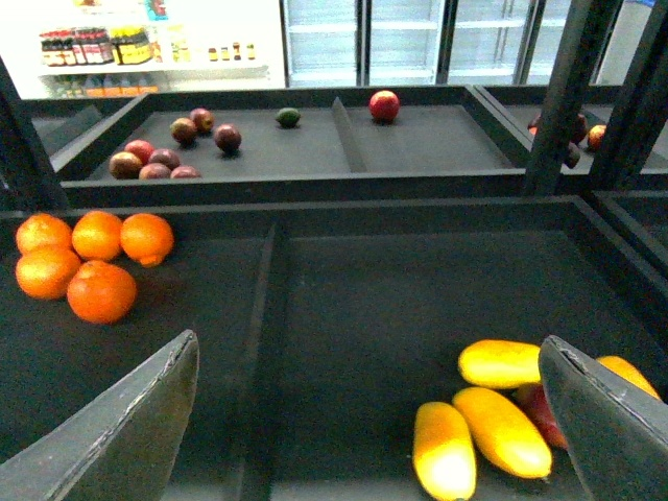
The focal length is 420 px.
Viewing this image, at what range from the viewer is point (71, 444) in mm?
64

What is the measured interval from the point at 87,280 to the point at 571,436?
65.4cm

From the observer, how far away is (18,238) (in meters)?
0.733

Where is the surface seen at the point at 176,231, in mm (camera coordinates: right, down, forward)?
(-303, -47, 800)

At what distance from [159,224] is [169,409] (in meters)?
0.728

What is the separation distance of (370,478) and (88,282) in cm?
46.8

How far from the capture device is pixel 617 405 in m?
0.075

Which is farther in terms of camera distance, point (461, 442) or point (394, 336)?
point (394, 336)

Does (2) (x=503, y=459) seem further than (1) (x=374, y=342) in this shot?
No

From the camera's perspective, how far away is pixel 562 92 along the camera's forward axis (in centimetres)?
71.4

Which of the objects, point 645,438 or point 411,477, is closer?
point 645,438

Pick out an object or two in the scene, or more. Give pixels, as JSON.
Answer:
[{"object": "avocado", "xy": [289, 116]}, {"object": "divider", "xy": [267, 344]}, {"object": "red apple", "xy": [382, 104]}]

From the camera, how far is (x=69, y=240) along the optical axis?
2.423ft

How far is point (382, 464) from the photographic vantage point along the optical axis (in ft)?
1.521

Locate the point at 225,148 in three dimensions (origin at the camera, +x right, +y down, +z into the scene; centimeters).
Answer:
(-29.9, -29.5, 114.6)

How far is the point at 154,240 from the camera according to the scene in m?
0.727

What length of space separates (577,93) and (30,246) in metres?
0.980

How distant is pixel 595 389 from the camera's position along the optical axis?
0.080 metres
